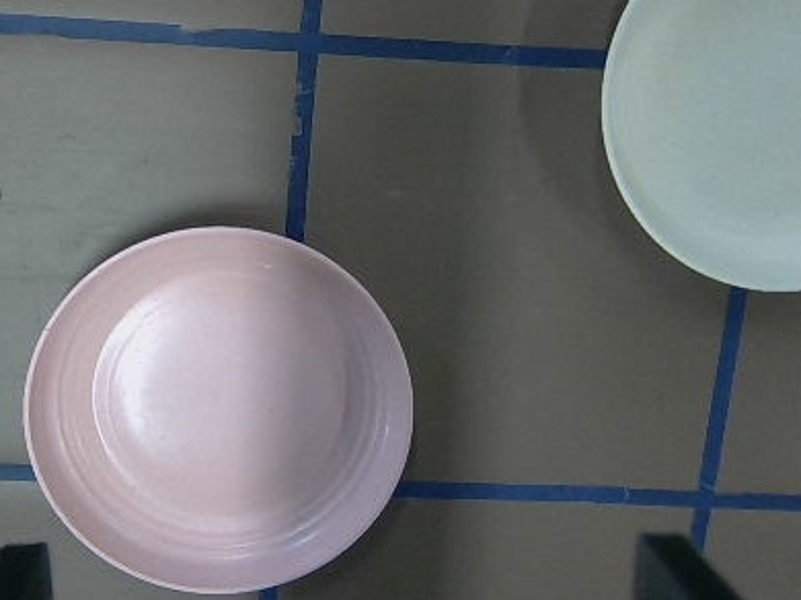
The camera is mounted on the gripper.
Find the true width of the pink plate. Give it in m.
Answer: ~0.203 m.
